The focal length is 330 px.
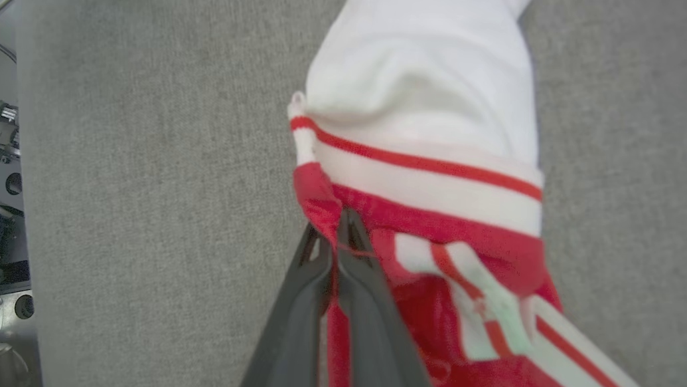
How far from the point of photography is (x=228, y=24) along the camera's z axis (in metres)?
0.139

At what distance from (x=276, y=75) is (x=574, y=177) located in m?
0.123

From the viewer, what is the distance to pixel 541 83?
12.6cm

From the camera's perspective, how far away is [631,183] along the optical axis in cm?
12.5

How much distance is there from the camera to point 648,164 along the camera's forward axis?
0.127m

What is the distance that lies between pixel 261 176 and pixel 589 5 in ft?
0.492

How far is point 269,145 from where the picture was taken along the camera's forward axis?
0.434ft

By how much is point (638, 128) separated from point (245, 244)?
0.530 feet

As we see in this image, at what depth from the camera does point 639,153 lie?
0.416 ft

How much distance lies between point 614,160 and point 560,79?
3.7 cm

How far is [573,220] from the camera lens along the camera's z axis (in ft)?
0.401

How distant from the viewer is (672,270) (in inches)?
4.83

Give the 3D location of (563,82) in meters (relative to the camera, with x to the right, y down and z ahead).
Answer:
(0.085, -0.043, 0.128)

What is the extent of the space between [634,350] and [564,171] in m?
0.071

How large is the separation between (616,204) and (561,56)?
0.198 ft

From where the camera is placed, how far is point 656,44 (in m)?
0.133

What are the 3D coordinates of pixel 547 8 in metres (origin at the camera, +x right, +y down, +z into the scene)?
(0.081, -0.074, 0.131)

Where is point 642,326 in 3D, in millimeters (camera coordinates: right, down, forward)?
(112, 49, 120)
